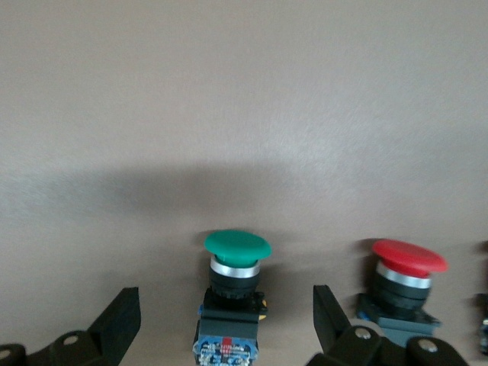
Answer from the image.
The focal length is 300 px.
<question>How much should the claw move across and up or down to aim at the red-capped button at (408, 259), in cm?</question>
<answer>9.9 cm to the right; 1.9 cm up.</answer>
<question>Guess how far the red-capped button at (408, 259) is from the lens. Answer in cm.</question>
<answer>15.9 cm.</answer>
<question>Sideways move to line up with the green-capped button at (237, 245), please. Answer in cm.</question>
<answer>0.6 cm to the right.</answer>
